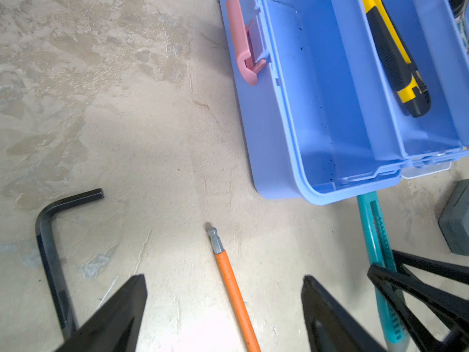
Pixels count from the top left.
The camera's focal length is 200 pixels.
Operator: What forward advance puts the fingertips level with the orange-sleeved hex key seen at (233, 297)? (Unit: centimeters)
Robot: 5.3 cm forward.
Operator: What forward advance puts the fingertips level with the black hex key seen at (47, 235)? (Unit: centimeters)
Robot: 4.9 cm forward.
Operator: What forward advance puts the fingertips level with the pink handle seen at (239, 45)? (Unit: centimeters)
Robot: 12.3 cm forward.
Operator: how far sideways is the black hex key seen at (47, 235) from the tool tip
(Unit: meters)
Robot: It's 0.121 m to the left.
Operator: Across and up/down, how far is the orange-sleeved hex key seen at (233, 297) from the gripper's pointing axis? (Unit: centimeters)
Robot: It's 1.2 cm to the right and 8.7 cm down.
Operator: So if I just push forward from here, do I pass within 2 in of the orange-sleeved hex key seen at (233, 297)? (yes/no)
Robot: No
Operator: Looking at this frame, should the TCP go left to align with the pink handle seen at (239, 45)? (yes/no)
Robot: No
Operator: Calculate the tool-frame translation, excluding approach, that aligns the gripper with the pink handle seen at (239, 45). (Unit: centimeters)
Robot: The in-plane displacement from the gripper axis to the pink handle seen at (239, 45) amounts to 1.6 cm to the right and 10.0 cm up.
